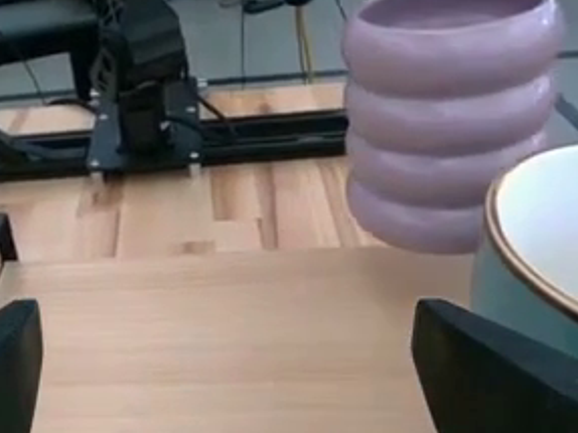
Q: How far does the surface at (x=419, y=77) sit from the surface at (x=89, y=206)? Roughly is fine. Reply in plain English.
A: The distance is about 47 centimeters.
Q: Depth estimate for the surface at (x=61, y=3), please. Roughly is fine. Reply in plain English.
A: That's 100 centimeters.
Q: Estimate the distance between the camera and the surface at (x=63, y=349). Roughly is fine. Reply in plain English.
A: The surface at (x=63, y=349) sits about 31 centimeters away.
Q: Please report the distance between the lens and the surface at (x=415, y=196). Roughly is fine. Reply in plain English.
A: The surface at (x=415, y=196) sits about 30 centimeters away.
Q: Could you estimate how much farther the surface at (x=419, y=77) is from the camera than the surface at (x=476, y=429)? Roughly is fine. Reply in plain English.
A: Roughly 18 centimeters farther from the camera.
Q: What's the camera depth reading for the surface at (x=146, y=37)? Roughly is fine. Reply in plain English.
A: The camera is 63 centimeters from the surface at (x=146, y=37).
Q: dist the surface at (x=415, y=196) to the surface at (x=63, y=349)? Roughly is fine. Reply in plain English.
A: The distance is about 18 centimeters.
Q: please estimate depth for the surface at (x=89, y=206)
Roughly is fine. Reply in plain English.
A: 66 centimeters from the camera.
